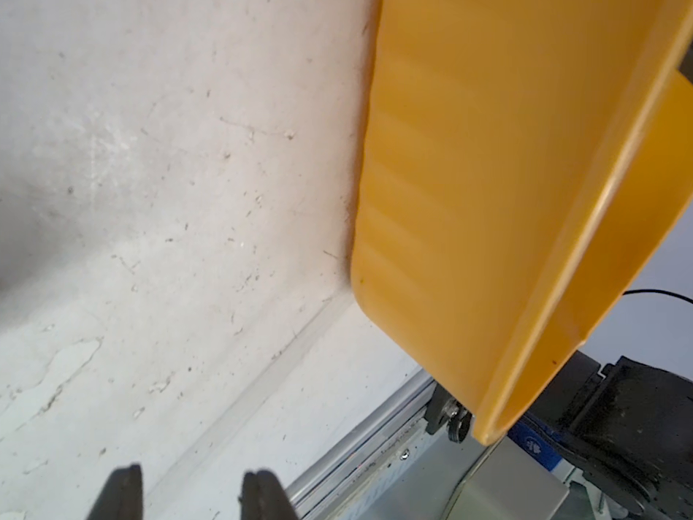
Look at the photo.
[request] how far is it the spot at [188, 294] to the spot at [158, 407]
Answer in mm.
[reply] 41
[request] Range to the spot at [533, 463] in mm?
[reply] 824
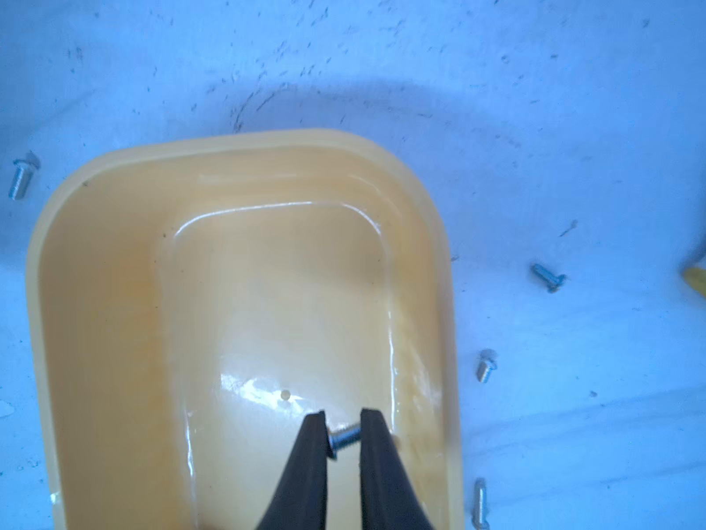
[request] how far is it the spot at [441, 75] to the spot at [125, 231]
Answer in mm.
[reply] 190
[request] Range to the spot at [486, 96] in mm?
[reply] 170
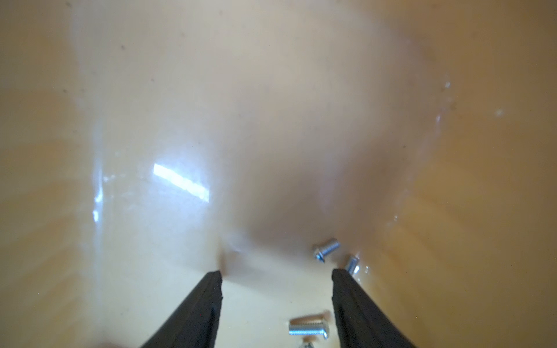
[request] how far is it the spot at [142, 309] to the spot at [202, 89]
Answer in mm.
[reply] 124
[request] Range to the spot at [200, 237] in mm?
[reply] 102
